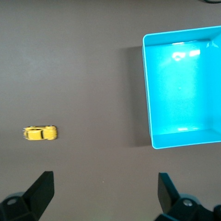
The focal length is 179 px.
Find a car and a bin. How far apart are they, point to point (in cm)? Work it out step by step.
Car: pixel (39, 133), depth ≈ 59.3 cm
Bin: pixel (187, 87), depth ≈ 59.0 cm
Offset in the image plane ≈ 51.4 cm
Depth offset = 59.3 − 59.0 = 0.3 cm
Total distance = √(offset in the image plane² + depth offset²) = √(51.4² + 0.3²) = 51.4 cm
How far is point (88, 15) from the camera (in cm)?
55.4
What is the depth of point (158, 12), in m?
0.552
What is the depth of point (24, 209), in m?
0.101
